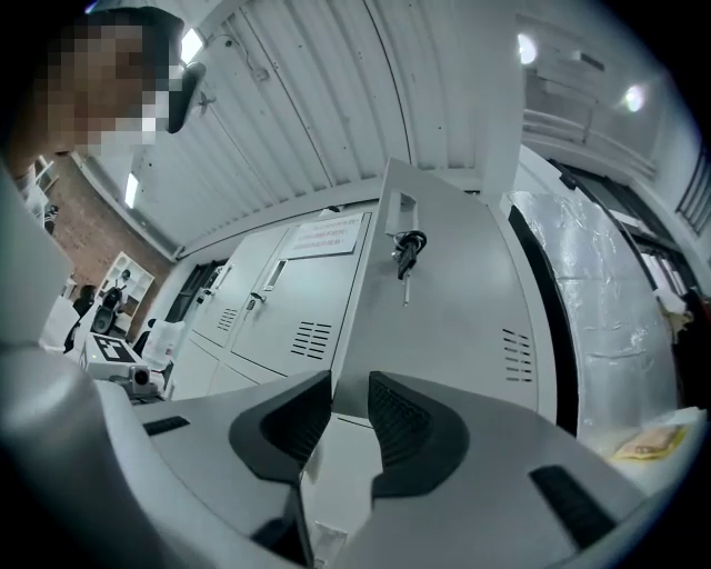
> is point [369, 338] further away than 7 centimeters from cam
yes
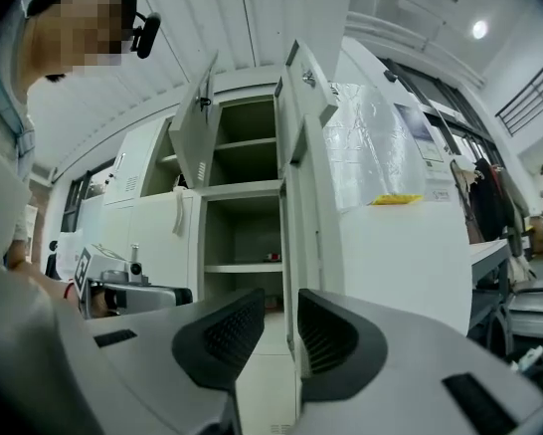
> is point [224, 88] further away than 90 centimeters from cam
yes
